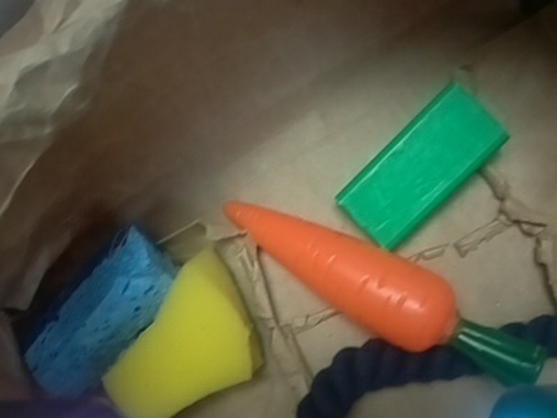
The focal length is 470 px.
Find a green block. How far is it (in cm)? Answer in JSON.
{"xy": [451, 137], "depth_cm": 16.7}
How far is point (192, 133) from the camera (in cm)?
17.4
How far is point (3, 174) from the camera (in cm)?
9.2
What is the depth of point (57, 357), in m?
0.164
